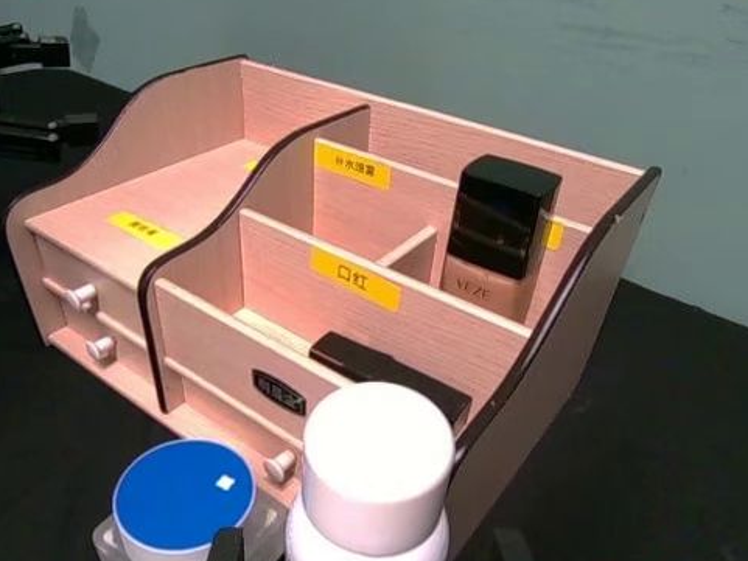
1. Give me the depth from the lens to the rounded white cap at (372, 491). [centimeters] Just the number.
13.3
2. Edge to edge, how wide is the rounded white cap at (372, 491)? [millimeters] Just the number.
34
